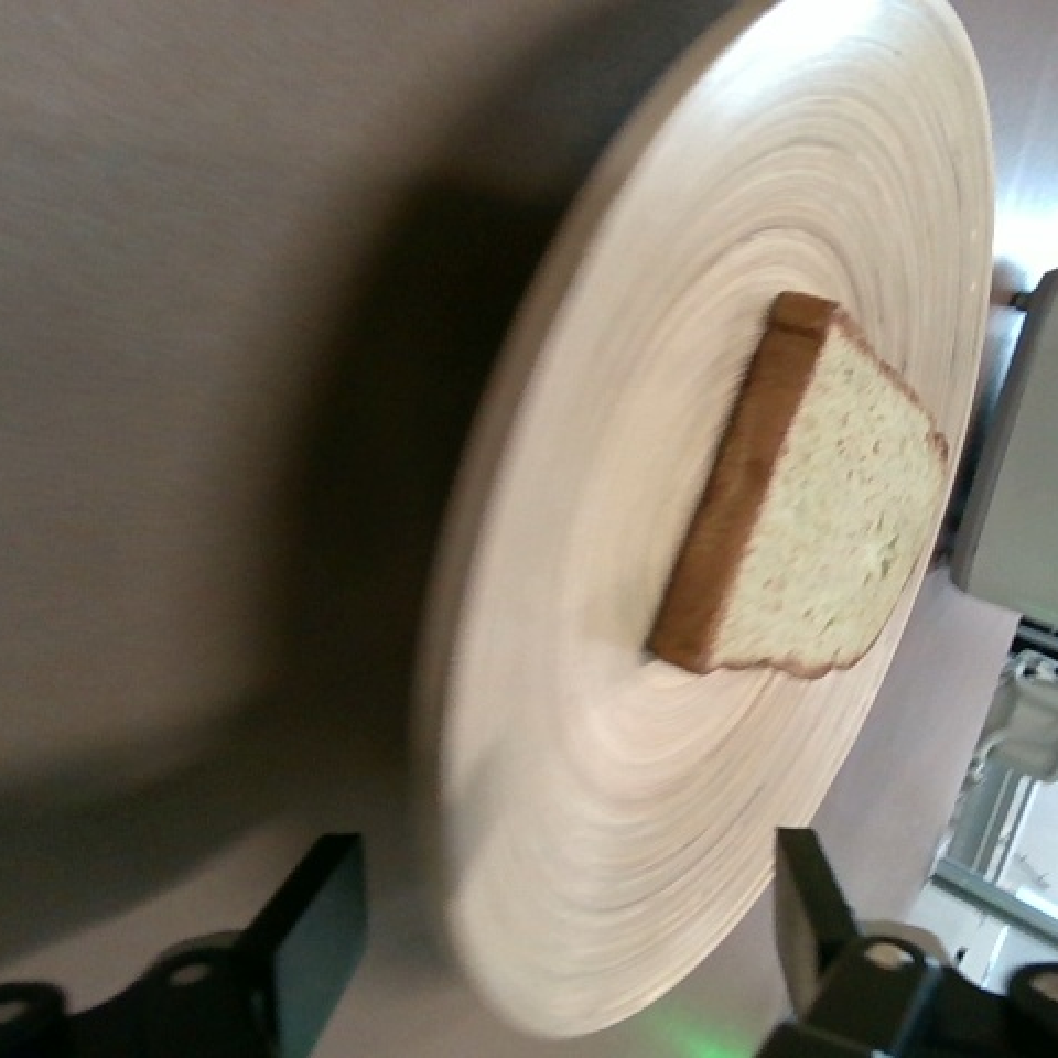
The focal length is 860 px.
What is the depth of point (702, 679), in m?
0.29
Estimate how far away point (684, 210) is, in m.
0.17
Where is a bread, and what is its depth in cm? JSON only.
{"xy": [812, 527], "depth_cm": 27.3}
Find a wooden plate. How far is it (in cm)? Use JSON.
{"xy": [807, 153], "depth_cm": 21.1}
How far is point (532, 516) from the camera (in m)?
0.15
